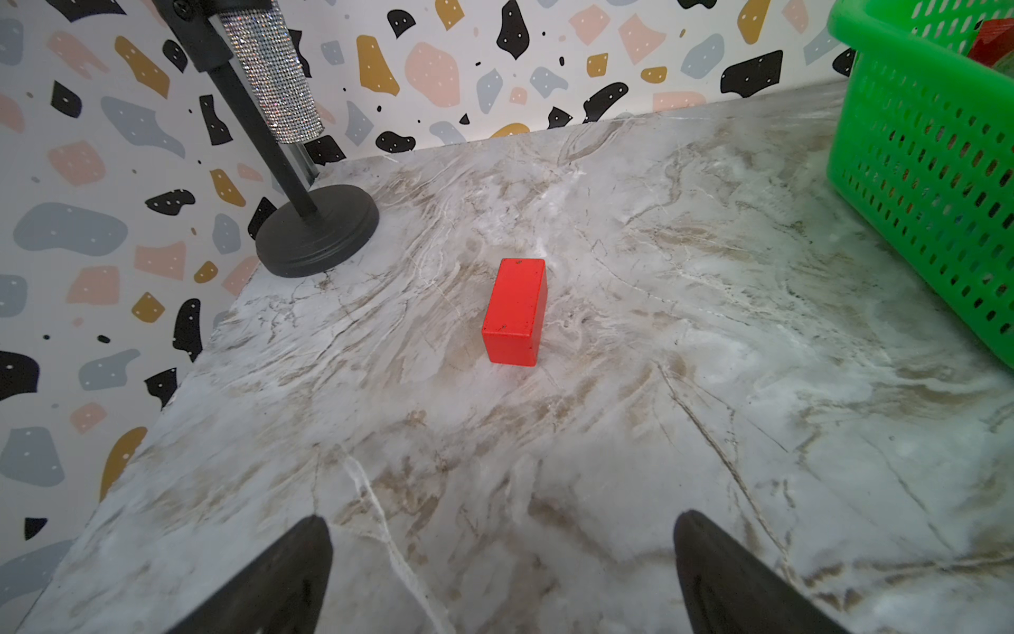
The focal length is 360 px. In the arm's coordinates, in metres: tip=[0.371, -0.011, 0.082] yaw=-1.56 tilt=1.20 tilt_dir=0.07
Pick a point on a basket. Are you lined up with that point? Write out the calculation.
Basket: at (920, 166)
Where the gripper would land if lowered vertically: (527, 579)
Offset right in the image ≈ 0.211 m
Offset up in the image ≈ 0.152 m
Image right, in the arm's axes = (cos(yaw), sin(yaw)) = (cos(-1.56), sin(-1.56)) = (0.011, -1.000)
Image up, in the arm's axes = (-sin(yaw), cos(yaw)) = (1.000, 0.011)
Move = offset right * image right + offset up * image up = 0.211 * (0.011, -1.000) + 0.152 * (1.000, 0.011) = (0.154, -0.209) m
Target = tip + move = (0.371, -0.011) + (0.154, -0.209) = (0.525, -0.220) m
Length of the move = sqrt(0.154^2 + (-0.209)^2) = 0.260 m
Lined up (within 0.02 m)? 0.260 >= 0.02, so no
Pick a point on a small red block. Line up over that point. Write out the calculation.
Small red block: at (512, 326)
Where the gripper would land if lowered vertically: (527, 579)
Offset right in the image ≈ -0.001 m
Offset up in the image ≈ 0.104 m
Image right, in the arm's axes = (cos(yaw), sin(yaw)) = (cos(-1.56), sin(-1.56)) = (0.011, -1.000)
Image up, in the arm's axes = (-sin(yaw), cos(yaw)) = (1.000, 0.011)
Move = offset right * image right + offset up * image up = -0.001 * (0.011, -1.000) + 0.104 * (1.000, 0.011) = (0.104, 0.002) m
Target = tip + move = (0.371, -0.011) + (0.104, 0.002) = (0.475, -0.009) m
Length of the move = sqrt(0.104^2 + 0.002^2) = 0.104 m
Already lined up (within 0.02 m)? 0.104 >= 0.02, so no
